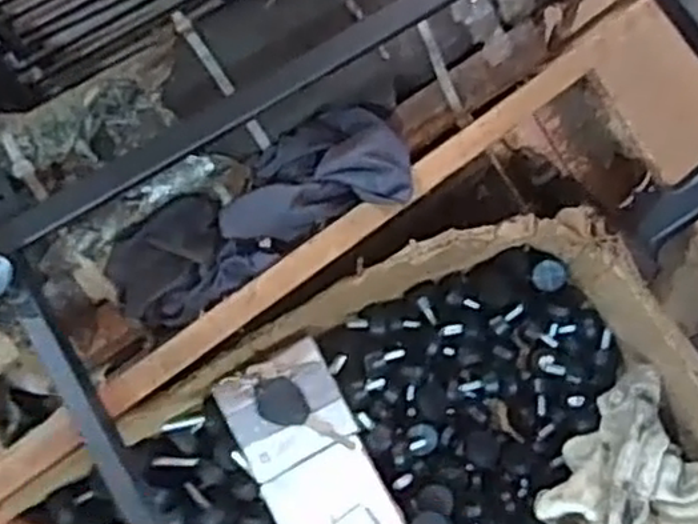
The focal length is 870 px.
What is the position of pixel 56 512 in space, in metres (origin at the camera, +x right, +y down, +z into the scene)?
(-0.230, 0.198, 0.697)

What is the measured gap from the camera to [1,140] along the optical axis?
2.051 ft

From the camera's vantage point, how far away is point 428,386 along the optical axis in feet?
2.311

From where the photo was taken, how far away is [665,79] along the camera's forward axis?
113.5cm

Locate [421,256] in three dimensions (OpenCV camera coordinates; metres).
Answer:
(0.053, -0.004, 0.629)

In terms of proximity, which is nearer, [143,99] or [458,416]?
[143,99]

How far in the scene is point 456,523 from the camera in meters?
0.675

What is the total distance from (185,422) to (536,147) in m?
0.411

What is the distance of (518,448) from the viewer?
2.267 feet

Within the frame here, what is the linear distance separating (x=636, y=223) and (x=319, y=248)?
32.6cm

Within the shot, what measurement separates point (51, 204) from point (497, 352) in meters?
0.359

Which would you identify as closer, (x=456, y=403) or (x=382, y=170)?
(x=382, y=170)

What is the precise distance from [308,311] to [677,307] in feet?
1.205

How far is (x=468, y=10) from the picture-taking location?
61.9 cm

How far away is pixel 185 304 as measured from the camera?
0.619m

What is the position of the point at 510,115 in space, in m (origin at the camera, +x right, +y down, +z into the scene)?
(0.115, -0.104, 0.610)

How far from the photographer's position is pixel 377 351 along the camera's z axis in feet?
2.265

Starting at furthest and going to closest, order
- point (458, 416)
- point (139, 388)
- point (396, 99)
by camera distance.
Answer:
point (458, 416) > point (396, 99) > point (139, 388)

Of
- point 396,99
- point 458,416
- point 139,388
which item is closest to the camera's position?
point 139,388

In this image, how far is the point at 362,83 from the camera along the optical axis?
622mm

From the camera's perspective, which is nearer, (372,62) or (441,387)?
(372,62)

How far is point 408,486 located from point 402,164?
0.857 feet

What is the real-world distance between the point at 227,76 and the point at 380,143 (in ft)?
0.376
